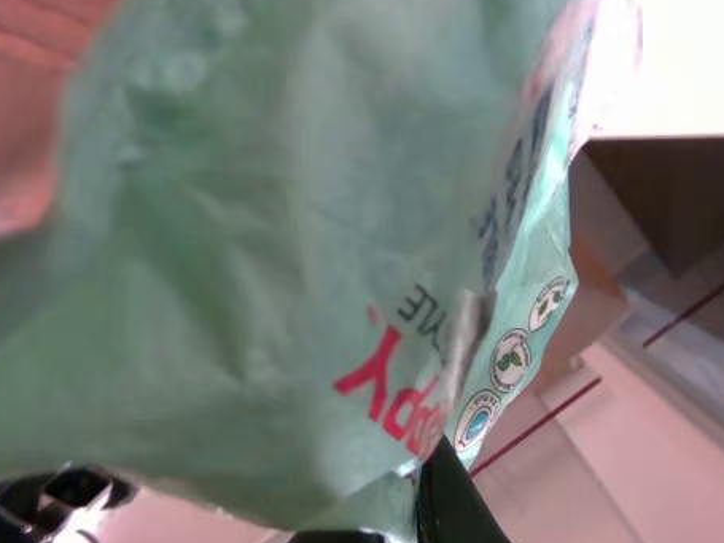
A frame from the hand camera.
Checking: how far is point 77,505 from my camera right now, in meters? 0.453 m
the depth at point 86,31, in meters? 0.383 m
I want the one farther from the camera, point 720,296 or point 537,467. point 537,467
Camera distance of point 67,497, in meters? 0.458 m
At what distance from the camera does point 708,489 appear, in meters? 2.428 m
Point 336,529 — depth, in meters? 0.063 m
